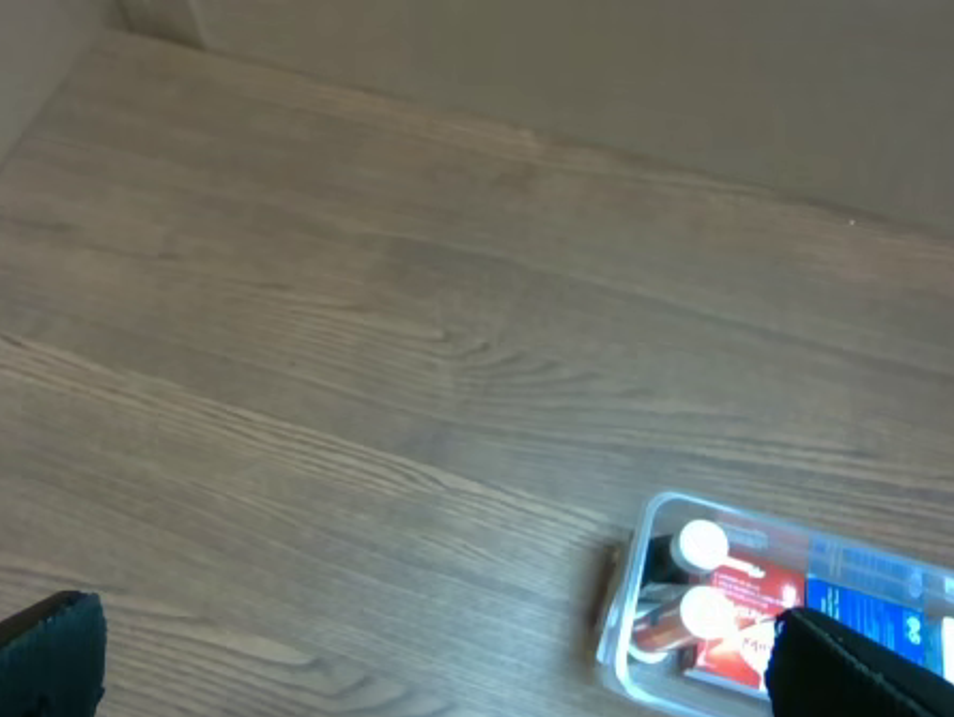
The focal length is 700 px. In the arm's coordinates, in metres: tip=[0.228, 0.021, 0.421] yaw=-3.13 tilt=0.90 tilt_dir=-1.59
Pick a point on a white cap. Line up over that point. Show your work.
White cap: pixel (700, 544)
Where the gripper would land: (400, 696)
Gap right in the picture ≈ 0.178 m
Gap up in the picture ≈ 0.085 m
Picture right, in the arm's axes = (cos(yaw), sin(yaw)) = (cos(-3.13), sin(-3.13)) = (-1.000, -0.012)
Picture up, in the arm's axes = (-sin(yaw), cos(yaw)) = (0.012, -1.000)
Move = gap right × picture right + gap up × picture up = 0.178 × (-1.000, -0.012) + 0.085 × (0.012, -1.000) = (-0.177, -0.087) m
New position = tip + move = (0.228, 0.021) + (-0.177, -0.087) = (0.051, -0.066) m
Distance to move = √((-0.177)² + (-0.087)²) = 0.197 m
Already lined up (within 0.02 m)? 0.197 ≥ 0.02, so no
